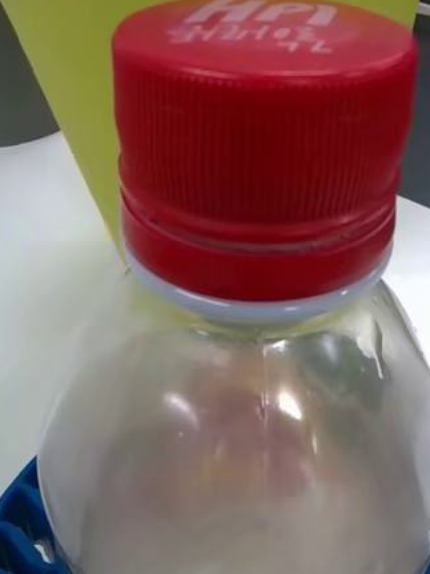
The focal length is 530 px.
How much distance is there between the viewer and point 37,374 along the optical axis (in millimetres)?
307

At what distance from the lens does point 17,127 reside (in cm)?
47.3

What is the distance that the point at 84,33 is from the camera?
0.183m

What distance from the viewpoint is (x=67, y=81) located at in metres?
0.212

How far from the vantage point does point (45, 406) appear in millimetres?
292

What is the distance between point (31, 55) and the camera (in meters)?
0.222

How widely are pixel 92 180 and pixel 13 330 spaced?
0.118 m

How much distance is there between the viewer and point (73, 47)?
0.191 m

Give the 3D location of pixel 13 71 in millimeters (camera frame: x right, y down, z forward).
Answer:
(-168, -180, 432)

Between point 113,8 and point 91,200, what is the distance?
10.05 inches

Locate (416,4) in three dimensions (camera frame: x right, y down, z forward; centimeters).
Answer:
(8.4, -11.8, 20.4)

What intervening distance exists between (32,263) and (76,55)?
0.205m

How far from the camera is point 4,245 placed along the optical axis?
0.387 meters

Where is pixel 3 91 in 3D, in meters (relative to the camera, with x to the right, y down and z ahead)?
(-0.180, -0.167, 0.443)

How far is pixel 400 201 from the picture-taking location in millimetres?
371
